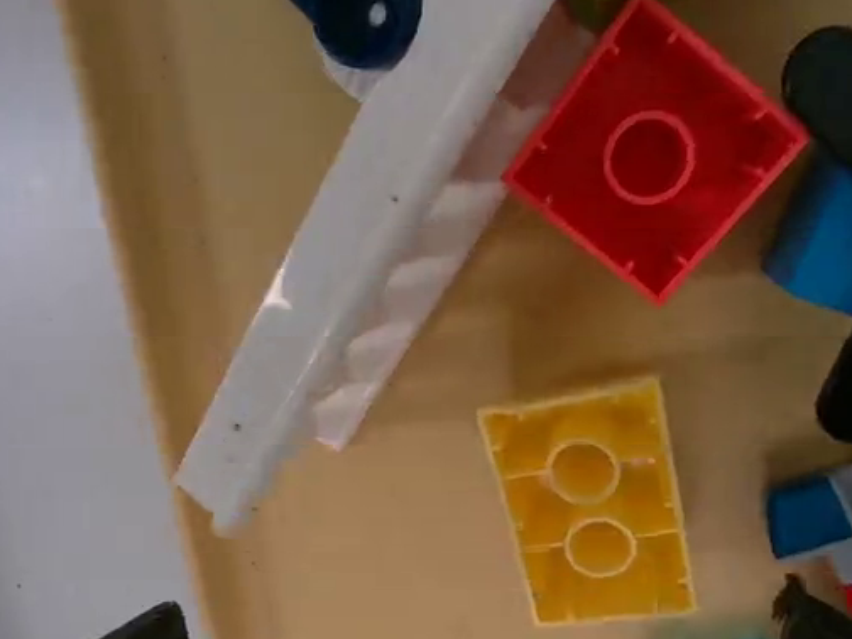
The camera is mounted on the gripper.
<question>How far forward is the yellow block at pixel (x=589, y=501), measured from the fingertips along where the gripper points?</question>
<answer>Still 30 mm.</answer>
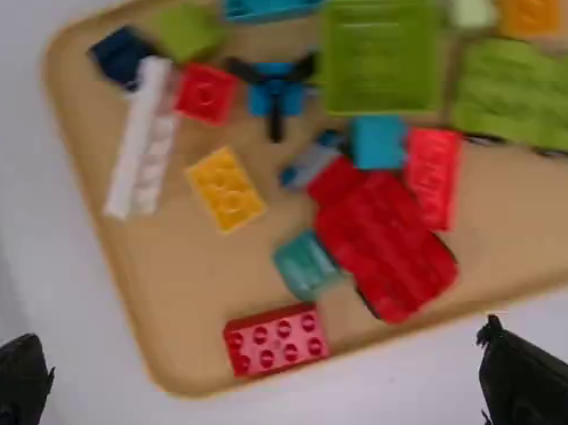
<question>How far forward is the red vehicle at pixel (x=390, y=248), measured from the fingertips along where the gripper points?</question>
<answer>Still 156 mm.</answer>
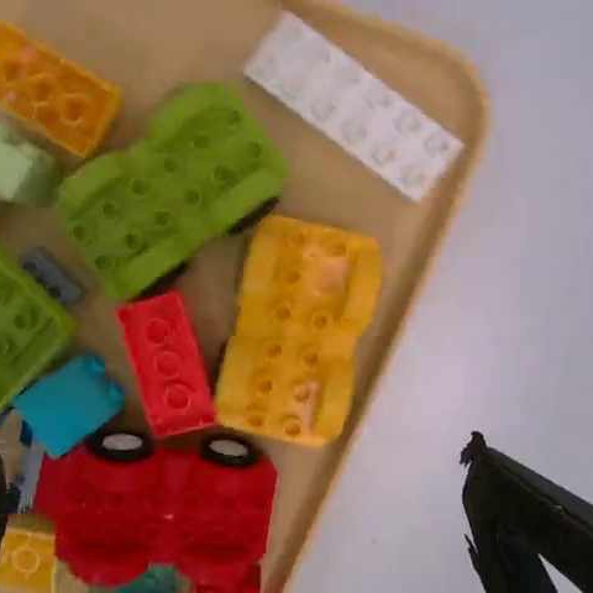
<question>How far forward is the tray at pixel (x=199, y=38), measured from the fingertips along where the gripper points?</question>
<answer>Still 180 mm.</answer>
